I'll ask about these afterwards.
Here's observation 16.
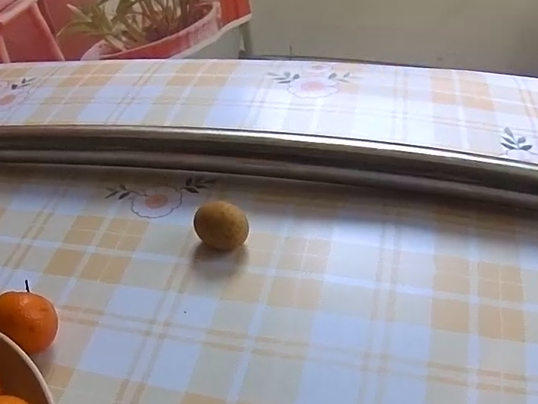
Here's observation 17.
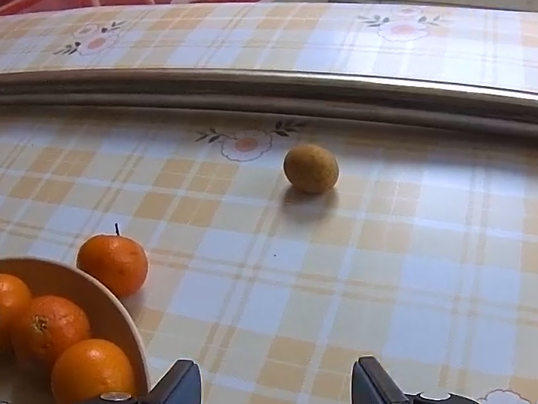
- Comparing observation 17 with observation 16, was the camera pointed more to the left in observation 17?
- Yes
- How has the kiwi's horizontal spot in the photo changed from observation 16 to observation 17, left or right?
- Right
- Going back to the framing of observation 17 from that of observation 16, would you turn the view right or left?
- Left
